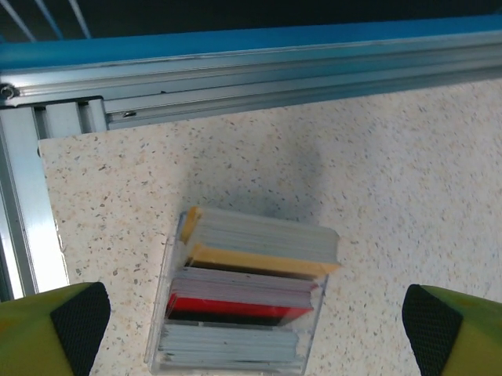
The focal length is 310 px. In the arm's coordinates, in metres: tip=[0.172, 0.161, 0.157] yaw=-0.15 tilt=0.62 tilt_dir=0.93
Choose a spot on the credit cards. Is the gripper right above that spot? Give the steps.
Credit cards: pixel (251, 258)
Spot straight below the gripper: (211, 258)
Error right in the picture ≈ 0.022 m
Error up in the picture ≈ -0.001 m
Picture right, in the arm's axes = (cos(yaw), sin(yaw)) = (cos(-0.15), sin(-0.15)) = (0.989, -0.149)
Picture up, in the arm's axes = (-sin(yaw), cos(yaw)) = (0.149, 0.989)
Move = error right × picture right + error up × picture up = 0.022 × (0.989, -0.149) + (-0.001) × (0.149, 0.989) = (0.022, -0.004) m
New position = tip + move = (0.172, 0.161) + (0.022, -0.004) = (0.194, 0.157) m
Distance to move = √(0.022² + (-0.004)²) = 0.022 m
Lined up (within 0.02 m)? 0.022 ≥ 0.02, so no
